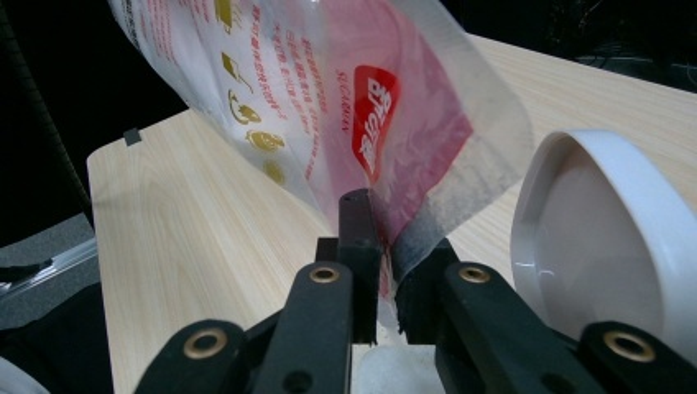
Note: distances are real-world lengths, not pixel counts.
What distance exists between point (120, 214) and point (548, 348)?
44.5cm

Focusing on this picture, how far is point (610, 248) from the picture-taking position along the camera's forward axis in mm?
96

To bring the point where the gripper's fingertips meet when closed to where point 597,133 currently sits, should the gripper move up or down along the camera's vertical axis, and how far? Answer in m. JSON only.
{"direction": "up", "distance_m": 0.023}

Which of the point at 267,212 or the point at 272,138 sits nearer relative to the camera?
the point at 272,138

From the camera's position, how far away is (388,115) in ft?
0.27

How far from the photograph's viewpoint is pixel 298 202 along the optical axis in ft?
1.18

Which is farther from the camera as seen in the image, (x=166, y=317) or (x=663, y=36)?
(x=663, y=36)

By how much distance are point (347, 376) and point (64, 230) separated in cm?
164.6

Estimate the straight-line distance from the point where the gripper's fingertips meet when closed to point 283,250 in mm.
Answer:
221

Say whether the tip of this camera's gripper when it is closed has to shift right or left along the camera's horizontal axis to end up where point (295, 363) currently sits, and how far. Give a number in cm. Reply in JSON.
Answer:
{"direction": "left", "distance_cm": 1.6}

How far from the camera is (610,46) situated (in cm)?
158.7

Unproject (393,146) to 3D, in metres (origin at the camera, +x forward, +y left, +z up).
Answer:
(0.082, -0.011, 0.011)

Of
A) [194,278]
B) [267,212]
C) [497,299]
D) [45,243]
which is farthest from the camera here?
[45,243]

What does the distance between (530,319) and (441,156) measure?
33 millimetres

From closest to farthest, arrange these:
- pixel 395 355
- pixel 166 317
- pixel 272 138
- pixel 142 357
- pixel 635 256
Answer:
pixel 635 256, pixel 272 138, pixel 395 355, pixel 142 357, pixel 166 317

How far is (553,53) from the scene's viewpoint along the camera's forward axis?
1.50 m

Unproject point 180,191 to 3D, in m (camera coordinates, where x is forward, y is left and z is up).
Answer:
(0.409, 0.193, 0.006)

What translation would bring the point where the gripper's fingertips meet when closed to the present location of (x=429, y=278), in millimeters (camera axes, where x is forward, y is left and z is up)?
(-33, -9, -12)

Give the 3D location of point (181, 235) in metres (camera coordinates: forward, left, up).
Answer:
(0.355, 0.166, -0.039)

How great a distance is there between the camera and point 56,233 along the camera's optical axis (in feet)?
4.29

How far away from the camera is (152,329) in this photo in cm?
28.4

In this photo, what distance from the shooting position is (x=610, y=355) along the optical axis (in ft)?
0.17

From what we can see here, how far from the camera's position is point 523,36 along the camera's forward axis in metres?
1.43

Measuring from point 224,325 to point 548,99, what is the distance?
1.499 ft

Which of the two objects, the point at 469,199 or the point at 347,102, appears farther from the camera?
the point at 347,102
